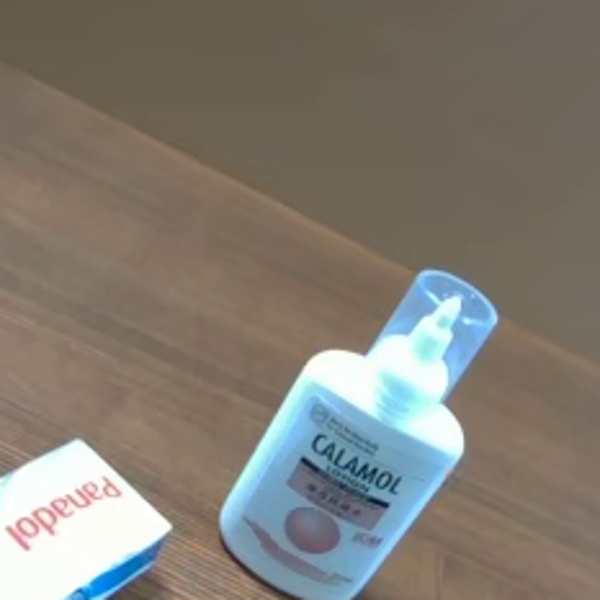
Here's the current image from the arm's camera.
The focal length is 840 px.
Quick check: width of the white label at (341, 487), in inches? 2.0 in.
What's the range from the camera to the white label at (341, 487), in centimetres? 29.3 cm.
